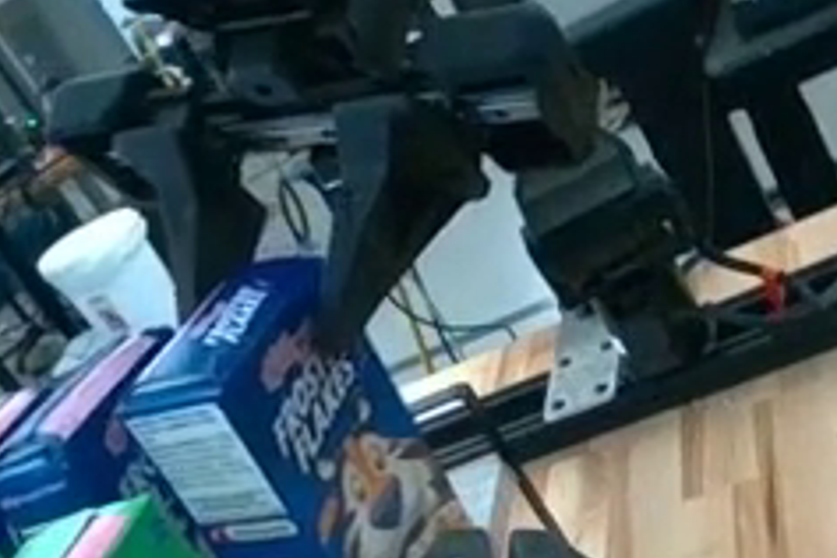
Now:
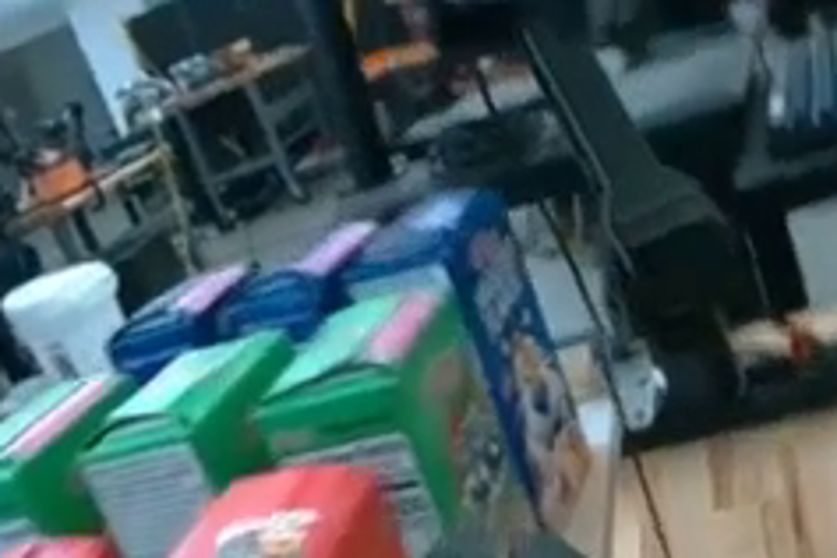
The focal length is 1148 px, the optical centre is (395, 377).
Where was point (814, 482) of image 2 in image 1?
[790, 456]
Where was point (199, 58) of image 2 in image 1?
out of view
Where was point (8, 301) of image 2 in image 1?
[45, 262]
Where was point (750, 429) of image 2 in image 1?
[722, 391]
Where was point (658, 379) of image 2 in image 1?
[618, 346]
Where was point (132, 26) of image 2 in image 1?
out of view
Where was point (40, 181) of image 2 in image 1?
hidden
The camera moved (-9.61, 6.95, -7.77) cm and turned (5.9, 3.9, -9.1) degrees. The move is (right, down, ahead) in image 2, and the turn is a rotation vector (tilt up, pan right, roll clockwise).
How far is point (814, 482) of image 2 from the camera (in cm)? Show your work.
In image 1: (790, 456)
Lens distortion: small
Without the rotation = (790, 456) rotated by (-5.9, -3.9, 9.1) degrees = (683, 628)
Disparity in y = 628 - 482 = 146 px
Pixels from centre = 628 - 377 = 251 px
Depth = (focal length * move down - pixels from centre * move ahead) / disparity = (1148 * 6.95 - 251 * (-7.77)) / 146 = (7978.6 - (-1950.27)) / 146 = 9928.87 / 146 = 68.0 cm
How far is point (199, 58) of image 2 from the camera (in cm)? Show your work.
In image 1: out of view, so can't triangulate
Depth ~ 537.6 cm
